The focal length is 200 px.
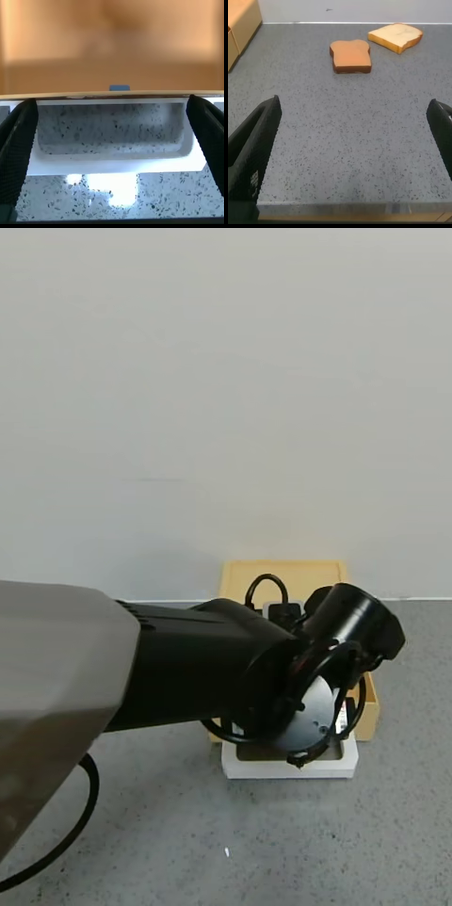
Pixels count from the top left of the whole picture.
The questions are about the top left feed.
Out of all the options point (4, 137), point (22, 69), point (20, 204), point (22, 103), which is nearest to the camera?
point (4, 137)

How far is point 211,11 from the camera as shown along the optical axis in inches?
6.78

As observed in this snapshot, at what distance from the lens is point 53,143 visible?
0.596ft

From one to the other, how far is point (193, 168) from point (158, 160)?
2.7 cm

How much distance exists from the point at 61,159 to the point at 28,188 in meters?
0.067

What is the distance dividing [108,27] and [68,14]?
3.4cm

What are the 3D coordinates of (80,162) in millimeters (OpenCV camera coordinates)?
(-23, 36, 145)

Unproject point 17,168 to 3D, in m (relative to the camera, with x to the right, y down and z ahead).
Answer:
(-0.041, 0.025, 0.084)

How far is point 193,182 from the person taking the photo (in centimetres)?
19.9

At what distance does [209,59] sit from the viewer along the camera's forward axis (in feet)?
0.571

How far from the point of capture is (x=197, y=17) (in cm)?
17.2

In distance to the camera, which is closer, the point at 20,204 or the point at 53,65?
the point at 53,65

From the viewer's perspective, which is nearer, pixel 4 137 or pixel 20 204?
pixel 4 137

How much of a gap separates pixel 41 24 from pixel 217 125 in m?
0.146

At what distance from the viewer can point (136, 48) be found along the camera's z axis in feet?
0.554

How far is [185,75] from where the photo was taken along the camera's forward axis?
17.3cm

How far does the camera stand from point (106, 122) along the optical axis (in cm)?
18.6
